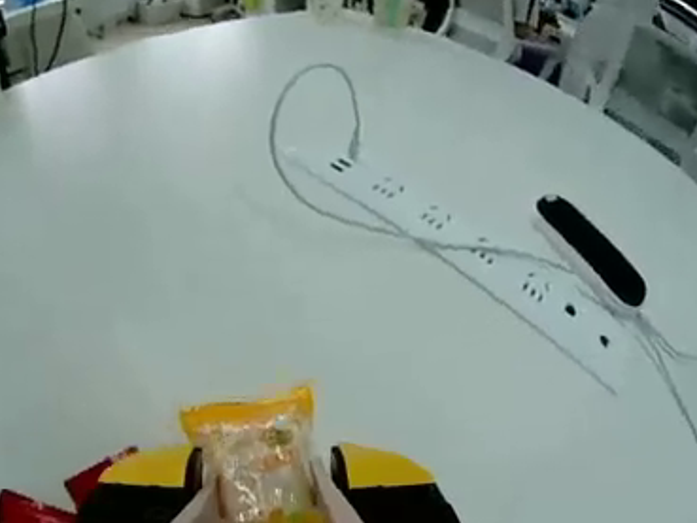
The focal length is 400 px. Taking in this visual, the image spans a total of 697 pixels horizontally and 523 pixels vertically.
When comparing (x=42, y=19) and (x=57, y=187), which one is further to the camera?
(x=42, y=19)

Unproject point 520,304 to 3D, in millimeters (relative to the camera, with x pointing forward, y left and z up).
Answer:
(230, -107, -26)

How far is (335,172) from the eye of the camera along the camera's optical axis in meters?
0.294

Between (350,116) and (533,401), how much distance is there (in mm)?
293

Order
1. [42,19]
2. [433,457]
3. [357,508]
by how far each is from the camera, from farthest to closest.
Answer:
[42,19]
[433,457]
[357,508]

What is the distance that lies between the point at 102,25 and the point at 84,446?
464.5cm

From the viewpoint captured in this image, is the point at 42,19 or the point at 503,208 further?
the point at 42,19

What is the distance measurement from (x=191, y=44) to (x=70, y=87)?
0.666ft

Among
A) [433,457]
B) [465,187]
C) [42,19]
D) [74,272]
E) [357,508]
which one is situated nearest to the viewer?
[357,508]

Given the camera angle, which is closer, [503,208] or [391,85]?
[503,208]

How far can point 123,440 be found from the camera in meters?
0.136

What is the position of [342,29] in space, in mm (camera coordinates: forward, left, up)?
(640, -8, 420)

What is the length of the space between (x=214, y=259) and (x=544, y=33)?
6.682 feet

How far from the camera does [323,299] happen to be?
8.25 inches

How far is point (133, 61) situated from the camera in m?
0.439

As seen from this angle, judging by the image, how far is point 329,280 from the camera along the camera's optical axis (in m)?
0.219

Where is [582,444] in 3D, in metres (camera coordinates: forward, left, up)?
(0.169, -0.129, -0.093)

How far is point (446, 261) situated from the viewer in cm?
24.5

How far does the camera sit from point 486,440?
0.167 metres

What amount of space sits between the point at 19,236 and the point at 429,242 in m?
0.274

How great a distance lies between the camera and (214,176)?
0.885 feet

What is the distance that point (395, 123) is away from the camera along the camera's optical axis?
37.0 cm

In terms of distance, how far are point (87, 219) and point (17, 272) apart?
60 mm
